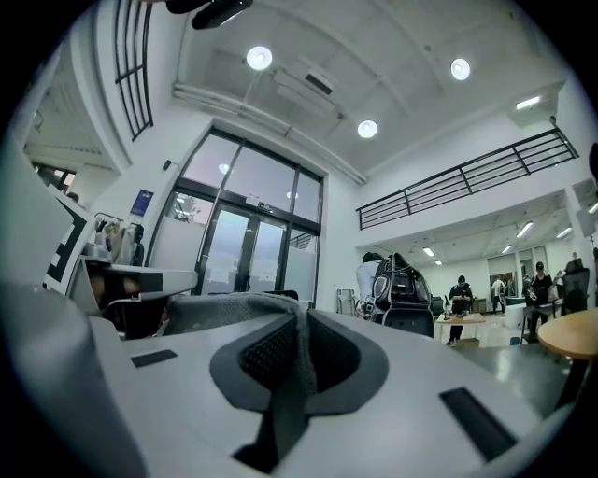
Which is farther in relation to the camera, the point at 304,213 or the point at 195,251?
the point at 304,213

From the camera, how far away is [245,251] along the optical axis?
2729 millimetres

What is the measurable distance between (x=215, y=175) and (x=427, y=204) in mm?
4955

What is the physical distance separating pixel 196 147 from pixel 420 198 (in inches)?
216.37

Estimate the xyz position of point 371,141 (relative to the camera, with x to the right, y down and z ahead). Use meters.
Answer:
(2.315, -3.371, 3.937)

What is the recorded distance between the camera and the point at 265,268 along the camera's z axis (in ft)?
9.514

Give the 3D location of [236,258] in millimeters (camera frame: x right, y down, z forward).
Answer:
(-1289, 334, 2620)

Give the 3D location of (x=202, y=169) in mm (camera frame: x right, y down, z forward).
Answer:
(-2156, -1541, 2482)

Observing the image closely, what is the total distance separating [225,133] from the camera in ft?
9.375

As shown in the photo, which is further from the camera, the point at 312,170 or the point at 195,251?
the point at 312,170

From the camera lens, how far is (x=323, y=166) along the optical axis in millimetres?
4033

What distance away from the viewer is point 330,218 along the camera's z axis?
3.770 meters

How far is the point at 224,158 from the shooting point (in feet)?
9.170

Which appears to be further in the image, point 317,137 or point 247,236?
point 317,137

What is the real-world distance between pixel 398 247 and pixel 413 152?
2.960 meters

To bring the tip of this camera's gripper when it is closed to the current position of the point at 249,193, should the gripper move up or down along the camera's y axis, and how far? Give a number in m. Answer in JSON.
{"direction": "up", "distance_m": 1.122}

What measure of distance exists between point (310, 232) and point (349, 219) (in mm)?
1399

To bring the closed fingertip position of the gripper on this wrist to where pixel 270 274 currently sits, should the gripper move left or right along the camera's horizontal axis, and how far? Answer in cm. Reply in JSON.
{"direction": "left", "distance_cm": 67.8}

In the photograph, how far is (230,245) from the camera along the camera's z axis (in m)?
2.590

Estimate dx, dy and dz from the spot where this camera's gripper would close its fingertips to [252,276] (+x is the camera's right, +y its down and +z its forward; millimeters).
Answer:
(-998, 666, 2612)

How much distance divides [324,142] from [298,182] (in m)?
1.981

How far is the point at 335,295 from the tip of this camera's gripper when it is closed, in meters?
3.600

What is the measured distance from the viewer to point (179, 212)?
216.5cm

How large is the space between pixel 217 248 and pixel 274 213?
1.430 meters

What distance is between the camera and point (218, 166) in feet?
8.807
